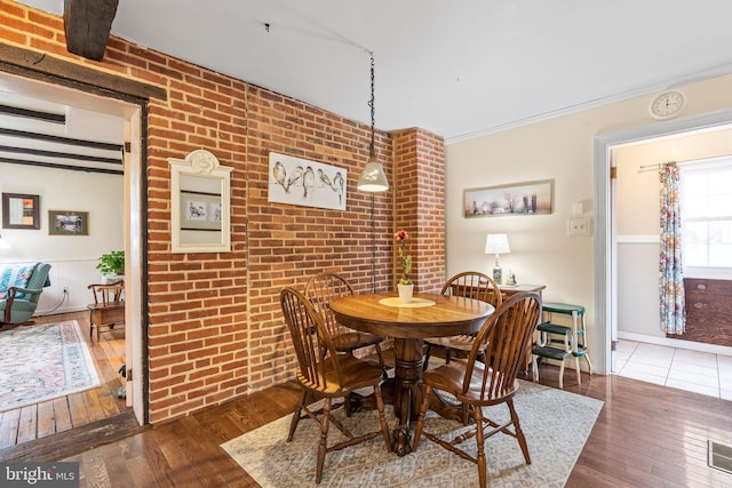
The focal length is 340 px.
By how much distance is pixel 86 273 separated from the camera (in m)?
6.01

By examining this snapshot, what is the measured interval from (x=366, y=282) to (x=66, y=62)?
2.84 meters

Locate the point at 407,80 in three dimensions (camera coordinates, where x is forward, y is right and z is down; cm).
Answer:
(263, 33, -128)

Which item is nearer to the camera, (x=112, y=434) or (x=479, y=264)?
(x=112, y=434)

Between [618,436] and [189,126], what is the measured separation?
3444mm

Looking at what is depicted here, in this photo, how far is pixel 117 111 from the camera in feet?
7.45

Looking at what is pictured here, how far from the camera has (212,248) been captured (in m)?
2.42

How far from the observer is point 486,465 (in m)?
1.74

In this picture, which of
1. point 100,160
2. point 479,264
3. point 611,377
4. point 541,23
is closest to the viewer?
point 541,23

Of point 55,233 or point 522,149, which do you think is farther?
point 55,233

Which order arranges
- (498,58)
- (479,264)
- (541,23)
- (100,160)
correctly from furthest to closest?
(100,160), (479,264), (498,58), (541,23)

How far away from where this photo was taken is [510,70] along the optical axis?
8.10ft

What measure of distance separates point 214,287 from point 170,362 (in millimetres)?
555

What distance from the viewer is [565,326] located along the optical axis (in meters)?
3.18

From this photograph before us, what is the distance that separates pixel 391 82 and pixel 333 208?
1.25 metres

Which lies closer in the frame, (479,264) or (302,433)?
(302,433)

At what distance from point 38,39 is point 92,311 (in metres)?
3.45

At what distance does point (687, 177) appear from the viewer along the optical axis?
13.0ft

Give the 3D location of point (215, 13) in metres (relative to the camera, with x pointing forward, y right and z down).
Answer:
(1.87, -0.83, -1.28)

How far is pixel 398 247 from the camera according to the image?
3930 millimetres

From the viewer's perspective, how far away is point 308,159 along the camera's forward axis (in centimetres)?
310

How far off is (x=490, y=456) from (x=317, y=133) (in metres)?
2.84

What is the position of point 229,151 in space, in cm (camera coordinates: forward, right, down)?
(255, -104, -70)
